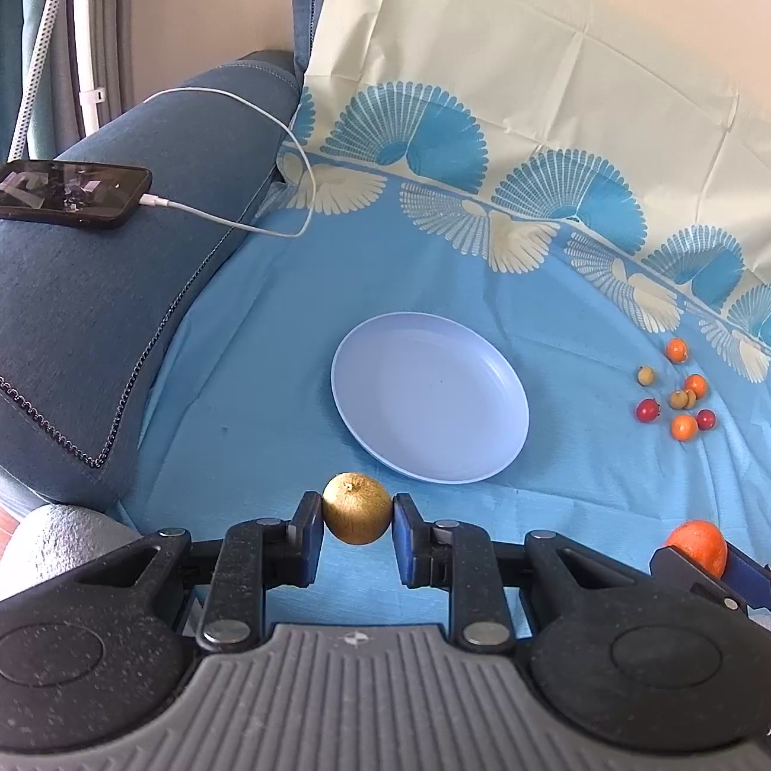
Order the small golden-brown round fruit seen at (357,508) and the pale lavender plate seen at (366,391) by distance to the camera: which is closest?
small golden-brown round fruit
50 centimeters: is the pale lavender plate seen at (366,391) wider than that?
no
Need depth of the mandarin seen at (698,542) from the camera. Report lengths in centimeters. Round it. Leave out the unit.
15
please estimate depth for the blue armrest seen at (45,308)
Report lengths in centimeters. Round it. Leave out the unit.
23
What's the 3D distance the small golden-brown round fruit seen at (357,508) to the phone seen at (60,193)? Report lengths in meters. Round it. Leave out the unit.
0.32
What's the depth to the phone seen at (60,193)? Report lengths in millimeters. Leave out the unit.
254
